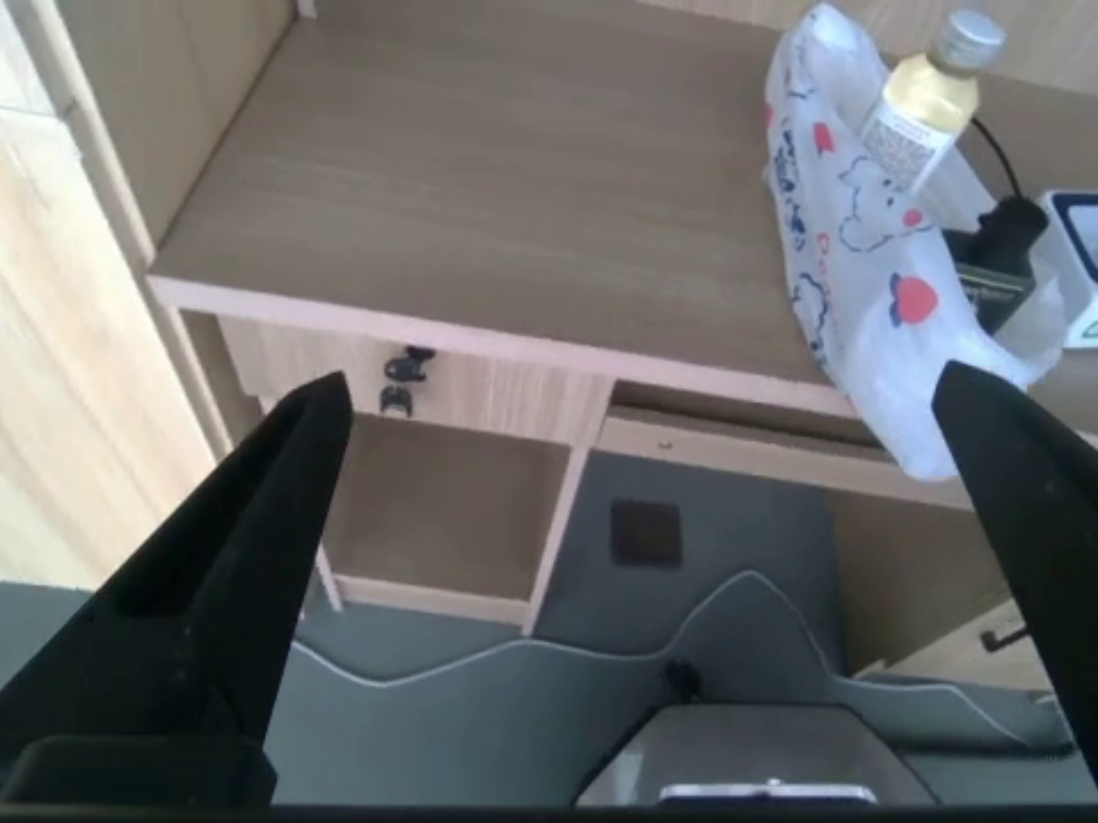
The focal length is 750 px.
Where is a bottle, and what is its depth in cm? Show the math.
Pixel: (923, 110)
Endpoints: (897, 69), (968, 119)
Size in the image = √((968 − 897)² + (119 − 69)²) = 87 px
Actual size ≈ 6.0 cm
Distance from the camera = focal length × actual size / size in the image = 750 × 6.0 / 87 = 51.7 cm
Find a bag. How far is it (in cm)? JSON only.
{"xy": [886, 318], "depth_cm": 42.9}
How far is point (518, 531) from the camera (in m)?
1.045
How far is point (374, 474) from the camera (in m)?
1.053
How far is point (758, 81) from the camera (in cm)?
72.1
